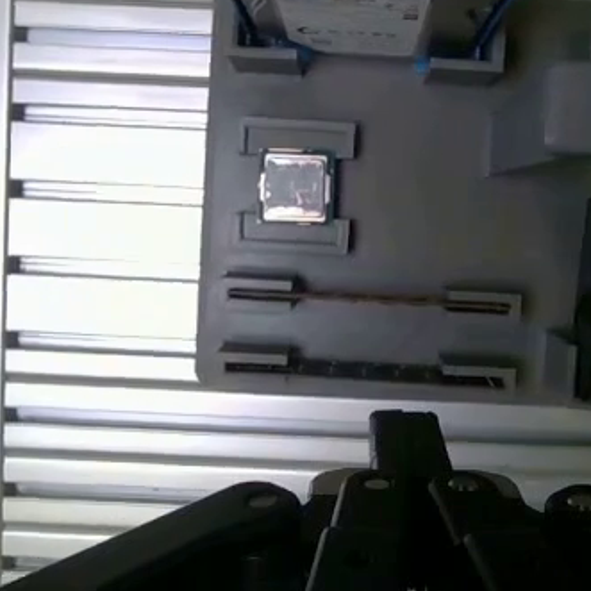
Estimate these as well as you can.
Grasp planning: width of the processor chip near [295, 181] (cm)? 3.4
